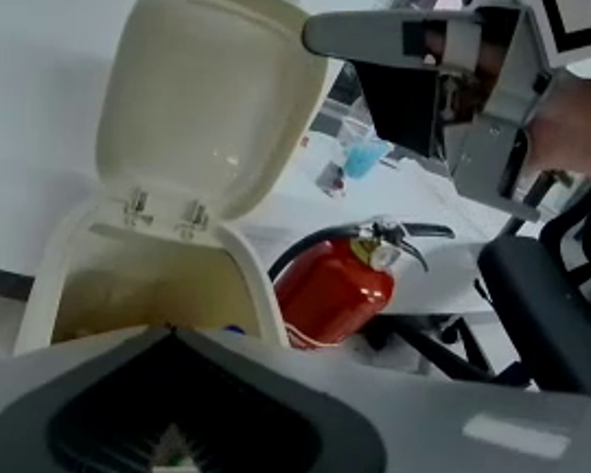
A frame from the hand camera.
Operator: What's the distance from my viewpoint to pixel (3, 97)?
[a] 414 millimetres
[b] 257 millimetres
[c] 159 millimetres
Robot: b
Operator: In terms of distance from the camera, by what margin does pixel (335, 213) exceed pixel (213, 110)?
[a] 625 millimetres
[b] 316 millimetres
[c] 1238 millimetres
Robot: b
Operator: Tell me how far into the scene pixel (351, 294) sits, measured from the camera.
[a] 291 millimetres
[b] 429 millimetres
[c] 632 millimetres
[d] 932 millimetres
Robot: b
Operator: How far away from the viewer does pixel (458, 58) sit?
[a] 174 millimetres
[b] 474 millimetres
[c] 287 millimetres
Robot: a
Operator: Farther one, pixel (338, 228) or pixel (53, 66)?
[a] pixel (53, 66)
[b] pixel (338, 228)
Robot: b
